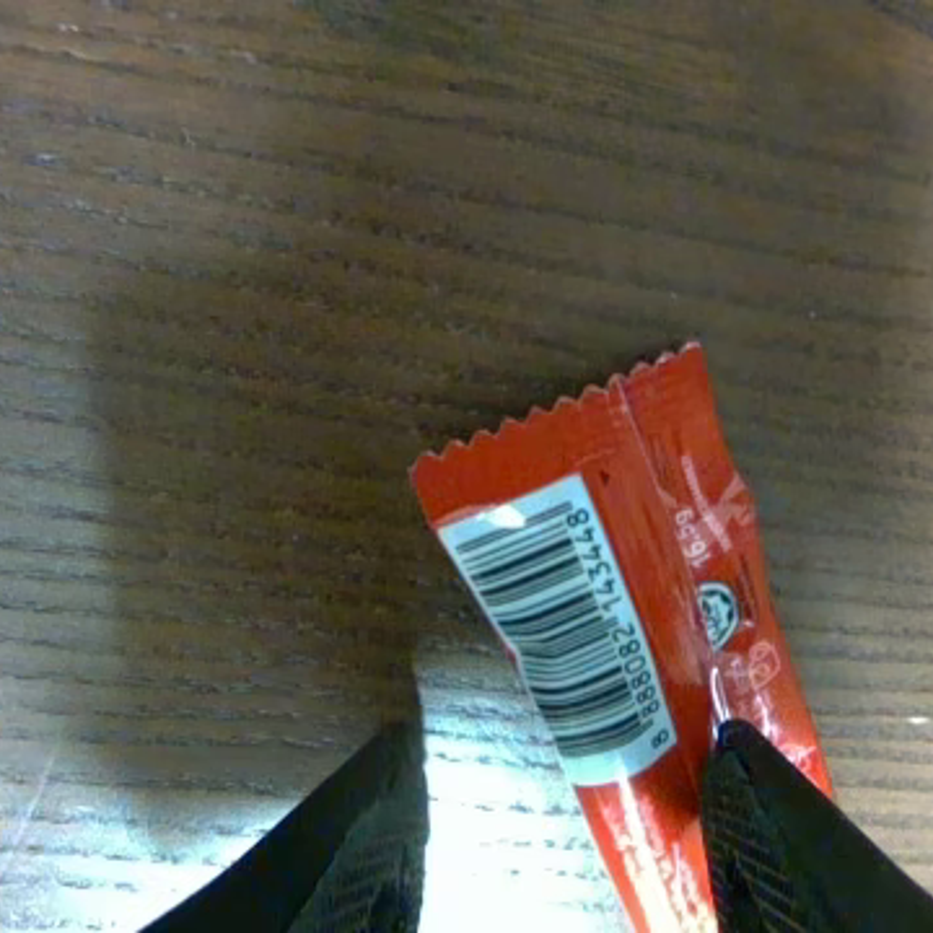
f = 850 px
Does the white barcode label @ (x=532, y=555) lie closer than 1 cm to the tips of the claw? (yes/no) No.
